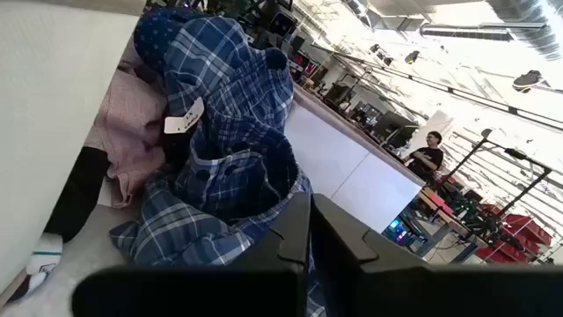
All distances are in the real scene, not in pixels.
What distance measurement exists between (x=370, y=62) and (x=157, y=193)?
4633 millimetres

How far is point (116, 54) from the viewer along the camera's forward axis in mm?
119

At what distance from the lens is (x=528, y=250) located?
3015mm

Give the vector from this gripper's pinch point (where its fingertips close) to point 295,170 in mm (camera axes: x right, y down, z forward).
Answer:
(0, -8, 117)

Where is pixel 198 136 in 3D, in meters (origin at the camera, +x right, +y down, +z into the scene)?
(-0.066, -0.017, 0.224)

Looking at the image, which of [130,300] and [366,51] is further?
[366,51]

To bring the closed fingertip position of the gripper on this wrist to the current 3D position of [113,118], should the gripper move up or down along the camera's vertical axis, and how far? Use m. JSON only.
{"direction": "up", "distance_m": 0.053}

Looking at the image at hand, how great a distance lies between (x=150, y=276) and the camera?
0.03m

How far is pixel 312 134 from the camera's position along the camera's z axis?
39.2 centimetres

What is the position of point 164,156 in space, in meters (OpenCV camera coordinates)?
(-0.123, -0.001, 0.292)

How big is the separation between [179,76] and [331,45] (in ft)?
14.79

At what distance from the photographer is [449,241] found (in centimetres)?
303.7

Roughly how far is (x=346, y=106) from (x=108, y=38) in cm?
454.1

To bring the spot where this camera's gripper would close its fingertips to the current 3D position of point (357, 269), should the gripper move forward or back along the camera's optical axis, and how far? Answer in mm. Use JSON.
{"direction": "back", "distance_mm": 52}

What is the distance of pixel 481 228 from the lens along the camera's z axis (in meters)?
3.02

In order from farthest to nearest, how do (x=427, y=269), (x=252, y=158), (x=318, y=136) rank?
(x=318, y=136) > (x=252, y=158) > (x=427, y=269)

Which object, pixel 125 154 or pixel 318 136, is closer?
pixel 125 154

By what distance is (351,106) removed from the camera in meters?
4.44

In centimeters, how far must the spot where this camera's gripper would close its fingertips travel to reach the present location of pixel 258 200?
13.6

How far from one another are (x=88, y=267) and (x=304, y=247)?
0.837 feet

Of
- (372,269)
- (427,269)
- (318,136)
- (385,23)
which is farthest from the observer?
(385,23)

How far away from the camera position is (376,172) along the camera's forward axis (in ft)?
1.40

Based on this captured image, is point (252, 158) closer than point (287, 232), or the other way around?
point (287, 232)

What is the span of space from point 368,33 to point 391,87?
88.9 centimetres

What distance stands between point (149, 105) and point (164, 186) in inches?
3.51

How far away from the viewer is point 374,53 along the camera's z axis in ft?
14.18

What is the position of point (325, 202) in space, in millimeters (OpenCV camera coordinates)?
(14, 14, 92)
